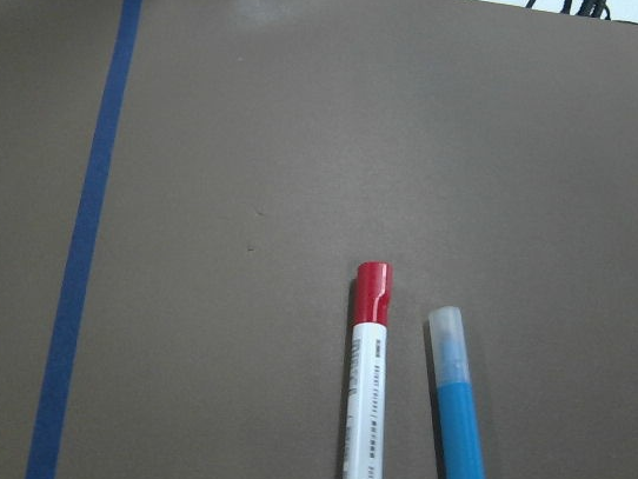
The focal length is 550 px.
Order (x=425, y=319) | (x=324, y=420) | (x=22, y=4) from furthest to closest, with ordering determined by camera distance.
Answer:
(x=22, y=4) > (x=425, y=319) > (x=324, y=420)

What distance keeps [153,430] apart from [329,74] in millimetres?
220

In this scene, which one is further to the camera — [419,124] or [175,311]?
[419,124]

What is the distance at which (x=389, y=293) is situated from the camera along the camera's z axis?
0.842 feet

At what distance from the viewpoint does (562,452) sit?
0.24 meters

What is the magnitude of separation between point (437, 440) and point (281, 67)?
0.732ft

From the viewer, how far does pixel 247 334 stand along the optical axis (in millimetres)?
241

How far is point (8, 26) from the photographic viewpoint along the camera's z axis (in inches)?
12.07

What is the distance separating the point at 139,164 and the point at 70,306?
0.08m

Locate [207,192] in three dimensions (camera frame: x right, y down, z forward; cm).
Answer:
(-5.5, -2.3, 27.4)

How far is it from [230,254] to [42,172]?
0.320ft

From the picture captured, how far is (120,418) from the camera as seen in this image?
21.5 cm

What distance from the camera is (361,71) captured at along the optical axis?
1.104 ft

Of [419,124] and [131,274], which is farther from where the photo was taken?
[419,124]

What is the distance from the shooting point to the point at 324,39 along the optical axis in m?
0.34

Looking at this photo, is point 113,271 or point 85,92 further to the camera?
point 85,92

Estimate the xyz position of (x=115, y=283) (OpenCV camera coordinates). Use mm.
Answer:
(-89, 19, 243)

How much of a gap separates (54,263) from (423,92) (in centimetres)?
22.7

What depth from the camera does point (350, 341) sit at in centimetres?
24.7

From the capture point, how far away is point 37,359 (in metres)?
0.22

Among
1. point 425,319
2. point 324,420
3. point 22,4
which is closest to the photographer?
point 324,420

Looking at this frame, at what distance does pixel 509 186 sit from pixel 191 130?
18.0 cm

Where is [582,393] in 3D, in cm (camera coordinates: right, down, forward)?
(12.4, 7.3, 25.3)
